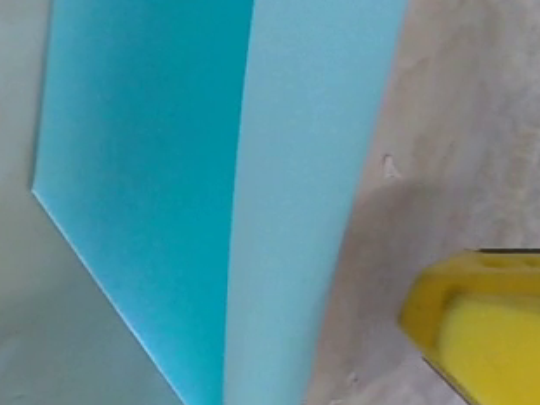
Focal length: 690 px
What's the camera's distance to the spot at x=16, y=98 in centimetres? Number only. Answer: 8.3
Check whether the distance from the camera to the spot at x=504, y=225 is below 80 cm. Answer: yes
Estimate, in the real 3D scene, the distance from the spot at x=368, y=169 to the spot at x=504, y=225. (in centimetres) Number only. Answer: 18.6
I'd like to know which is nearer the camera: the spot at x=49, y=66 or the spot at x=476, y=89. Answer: spot at x=49, y=66
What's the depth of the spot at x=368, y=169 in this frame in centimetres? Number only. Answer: 18.1
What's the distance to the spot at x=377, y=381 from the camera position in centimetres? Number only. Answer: 24.8
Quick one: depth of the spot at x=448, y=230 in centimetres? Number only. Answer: 26.3
